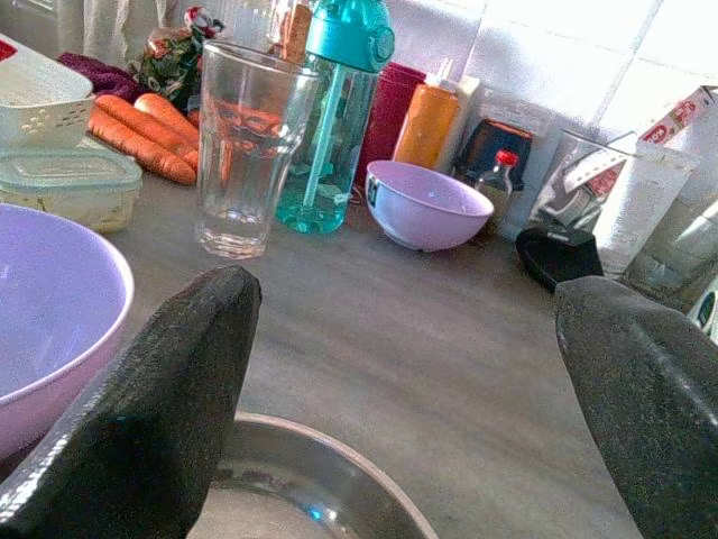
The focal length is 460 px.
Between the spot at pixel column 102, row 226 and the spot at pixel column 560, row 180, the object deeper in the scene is the spot at pixel column 560, row 180.
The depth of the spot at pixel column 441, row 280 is 0.426 m.
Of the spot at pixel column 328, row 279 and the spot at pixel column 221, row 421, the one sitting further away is the spot at pixel column 328, row 279.
